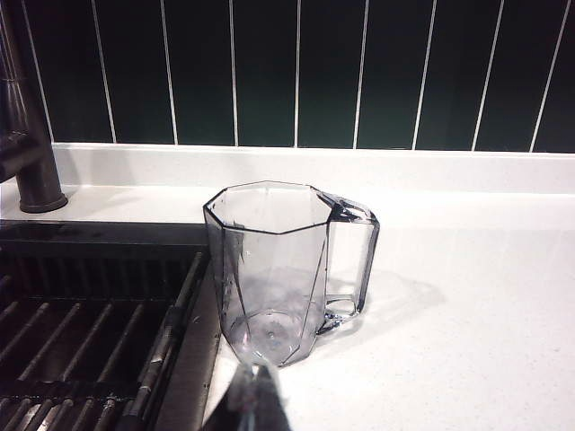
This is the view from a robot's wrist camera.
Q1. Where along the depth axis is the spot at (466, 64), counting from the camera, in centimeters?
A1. About 48.7 cm from the camera.

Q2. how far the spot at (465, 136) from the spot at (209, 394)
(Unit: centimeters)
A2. I'd say 44.0 cm.

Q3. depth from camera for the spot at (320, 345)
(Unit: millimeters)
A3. Around 282 mm.

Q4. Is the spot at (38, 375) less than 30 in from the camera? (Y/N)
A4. Y

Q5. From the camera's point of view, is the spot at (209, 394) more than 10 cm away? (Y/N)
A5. Y

